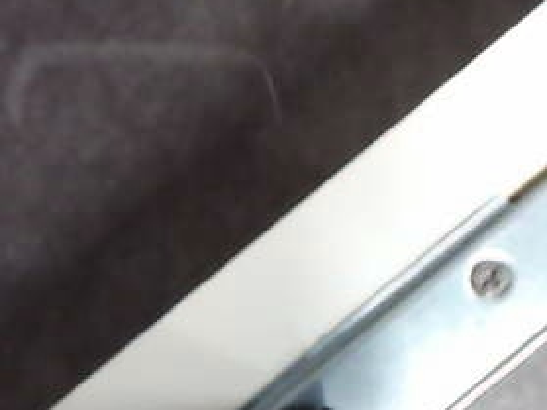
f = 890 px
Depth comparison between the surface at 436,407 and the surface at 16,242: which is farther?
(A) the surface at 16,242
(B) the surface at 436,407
(A)
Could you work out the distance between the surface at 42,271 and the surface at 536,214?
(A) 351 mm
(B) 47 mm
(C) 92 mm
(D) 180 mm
(C)
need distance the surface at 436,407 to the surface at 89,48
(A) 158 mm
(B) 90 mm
(B)
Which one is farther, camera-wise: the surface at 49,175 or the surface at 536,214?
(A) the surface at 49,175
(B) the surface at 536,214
(A)
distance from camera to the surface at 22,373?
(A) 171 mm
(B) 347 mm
(A)
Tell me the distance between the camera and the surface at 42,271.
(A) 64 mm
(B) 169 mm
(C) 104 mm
(B)
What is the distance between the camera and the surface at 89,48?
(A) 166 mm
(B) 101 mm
(A)
